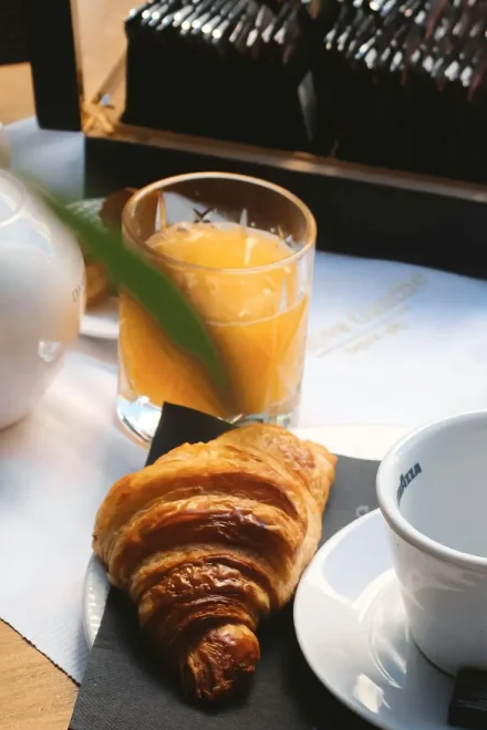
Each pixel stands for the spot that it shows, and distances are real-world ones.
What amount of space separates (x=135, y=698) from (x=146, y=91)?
21.3 inches

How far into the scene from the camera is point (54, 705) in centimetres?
62

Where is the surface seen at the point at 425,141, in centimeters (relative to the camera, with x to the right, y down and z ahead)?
(13, -16, 96)

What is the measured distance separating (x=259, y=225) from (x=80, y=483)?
20cm

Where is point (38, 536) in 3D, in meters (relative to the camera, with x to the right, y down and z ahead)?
(-0.11, 0.09, 0.73)

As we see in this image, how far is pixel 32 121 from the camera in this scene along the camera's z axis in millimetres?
1142

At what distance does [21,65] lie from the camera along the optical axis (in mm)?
1236

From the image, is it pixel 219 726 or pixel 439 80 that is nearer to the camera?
pixel 219 726

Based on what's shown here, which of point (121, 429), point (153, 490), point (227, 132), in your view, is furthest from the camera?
point (227, 132)

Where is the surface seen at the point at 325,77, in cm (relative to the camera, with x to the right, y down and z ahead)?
(6, -21, 97)

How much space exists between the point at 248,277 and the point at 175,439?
0.32 ft

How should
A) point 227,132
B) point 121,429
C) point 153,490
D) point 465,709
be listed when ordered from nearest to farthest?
point 465,709 < point 153,490 < point 121,429 < point 227,132

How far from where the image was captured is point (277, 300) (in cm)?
77

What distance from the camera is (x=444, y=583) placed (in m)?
0.55

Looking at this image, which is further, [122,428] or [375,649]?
[122,428]

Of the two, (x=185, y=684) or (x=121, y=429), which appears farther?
(x=121, y=429)

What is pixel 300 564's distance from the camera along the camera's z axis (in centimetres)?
65

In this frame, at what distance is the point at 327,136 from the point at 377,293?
0.13 m

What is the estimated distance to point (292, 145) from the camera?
39.3 inches

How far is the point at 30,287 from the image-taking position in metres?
0.74

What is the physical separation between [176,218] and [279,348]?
0.12 metres

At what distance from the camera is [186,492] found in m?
0.66

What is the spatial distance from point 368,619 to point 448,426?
0.33 feet
